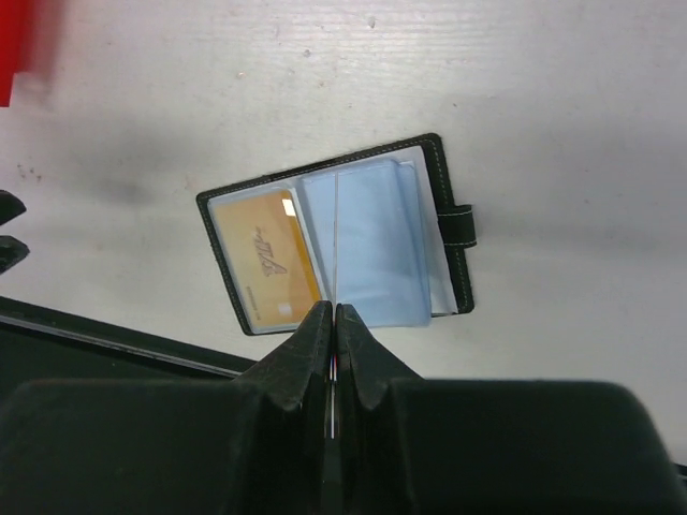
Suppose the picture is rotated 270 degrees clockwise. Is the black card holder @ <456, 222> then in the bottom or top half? Top.
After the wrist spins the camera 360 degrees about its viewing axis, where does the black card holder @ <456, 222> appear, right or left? Right.
